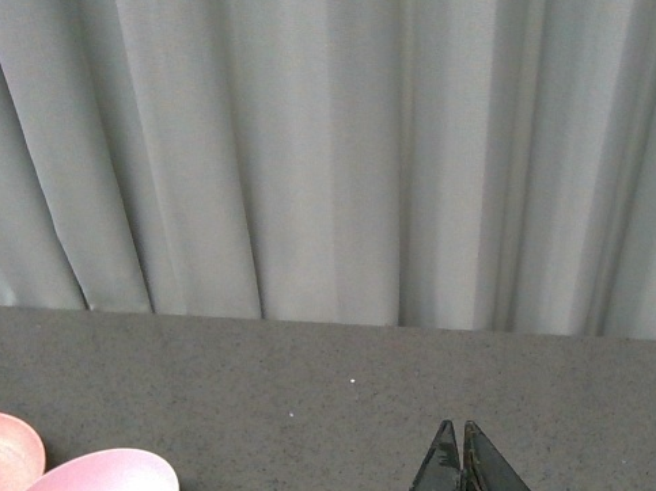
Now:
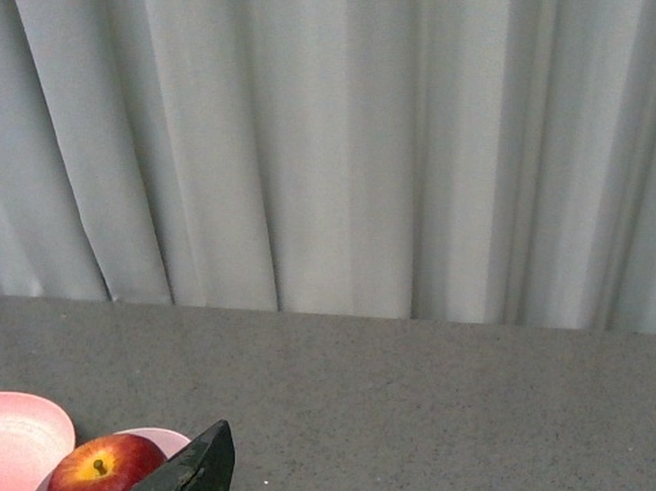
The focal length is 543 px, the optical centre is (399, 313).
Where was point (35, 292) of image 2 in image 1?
[9, 301]
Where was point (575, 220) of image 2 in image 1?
[565, 224]
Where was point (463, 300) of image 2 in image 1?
[452, 306]
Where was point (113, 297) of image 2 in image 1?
[90, 306]
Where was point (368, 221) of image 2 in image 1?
[353, 227]
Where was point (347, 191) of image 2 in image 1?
[330, 196]
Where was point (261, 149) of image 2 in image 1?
[241, 153]
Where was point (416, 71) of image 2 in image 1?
[400, 71]
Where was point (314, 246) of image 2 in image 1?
[298, 252]
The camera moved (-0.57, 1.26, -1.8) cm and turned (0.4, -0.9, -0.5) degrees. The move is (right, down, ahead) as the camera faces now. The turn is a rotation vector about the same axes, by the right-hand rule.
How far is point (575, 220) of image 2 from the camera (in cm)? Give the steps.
In image 1: (565, 224)
Lens distortion: small
Without the rotation = (565, 224) rotated by (-0.4, 0.9, 0.5) degrees = (575, 229)
Disparity in y = 229 − 220 = 9 px, too small to triangulate
Estimated depth ≈ 63.8 cm
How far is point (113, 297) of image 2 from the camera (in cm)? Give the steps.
In image 1: (90, 306)
Lens distortion: small
Without the rotation = (90, 306) rotated by (-0.4, 0.9, 0.5) degrees = (101, 307)
Disparity in x = 101 − 113 = -12 px
Pixels from centre = 101 − 399 = -298 px
Depth = (focal length × move right − pixels from centre × move ahead) ÷ disparity = (543 × (-0.57) − (-298) × (-1.8)) ÷ (-12) = (-309.51 − 536.4) ÷ (-12) = -845.91 ÷ (-12) = 70.5 cm
